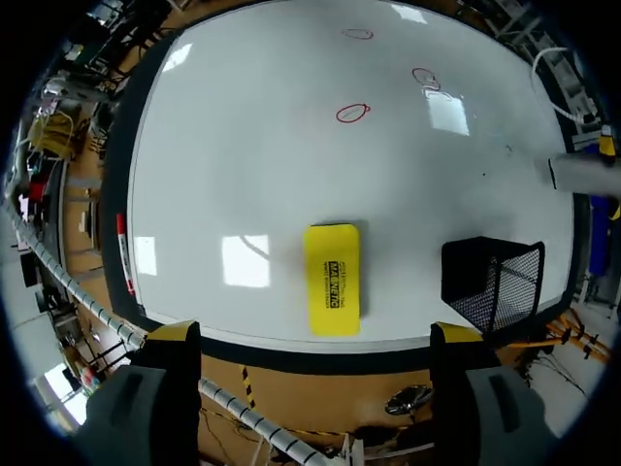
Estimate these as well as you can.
So how far is the point at (241,222) from the point at (391,103) in metres?
Answer:
0.219 m
Guess how far the point at (192,244) is from the lens. [metres]
Answer:
0.220 m
depth from camera for the point at (366,176)
[metres]
Answer:
0.197 m
Which lies at the greater depth: the point at (241,222) or the point at (352,312)?
Answer:
the point at (241,222)
Please tell me the depth of the point at (391,103) as seen from the camera. [metres]
Answer:
0.186 m
I want to know how far the point at (418,264) is from the camera. [metres]
Answer:
0.200 m
